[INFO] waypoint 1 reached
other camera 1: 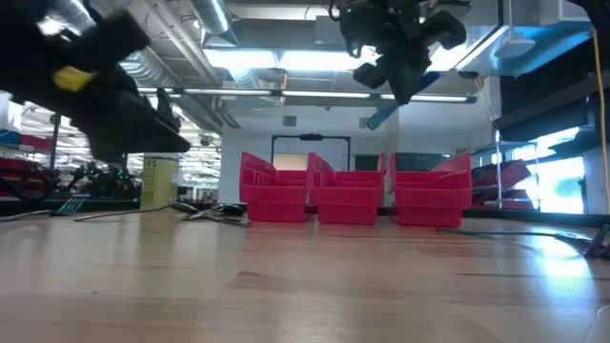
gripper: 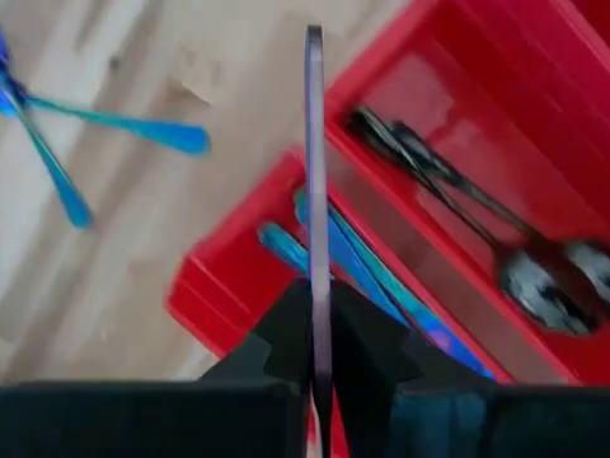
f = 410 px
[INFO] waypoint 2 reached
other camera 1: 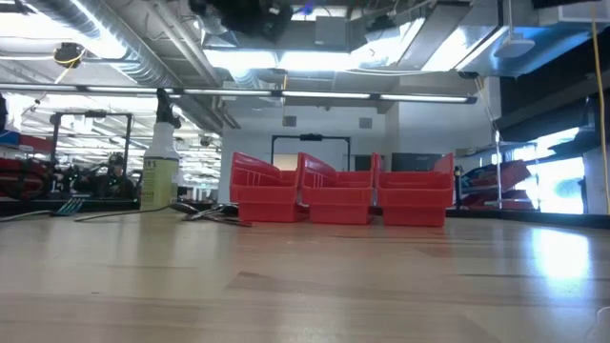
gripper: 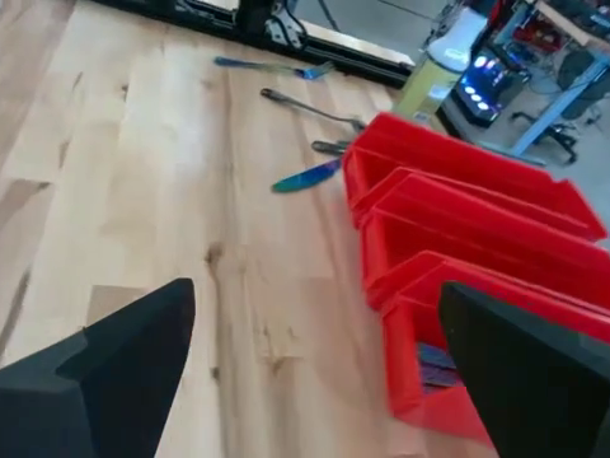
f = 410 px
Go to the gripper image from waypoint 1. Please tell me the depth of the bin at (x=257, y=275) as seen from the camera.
27.4 centimetres
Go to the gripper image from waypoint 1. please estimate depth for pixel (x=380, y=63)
23.4 centimetres
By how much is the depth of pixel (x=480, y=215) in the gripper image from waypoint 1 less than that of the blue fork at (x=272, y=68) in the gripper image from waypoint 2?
37.0 centimetres
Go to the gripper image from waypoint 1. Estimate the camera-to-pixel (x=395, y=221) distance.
28.9 centimetres
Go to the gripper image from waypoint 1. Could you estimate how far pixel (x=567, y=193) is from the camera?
27.8 centimetres
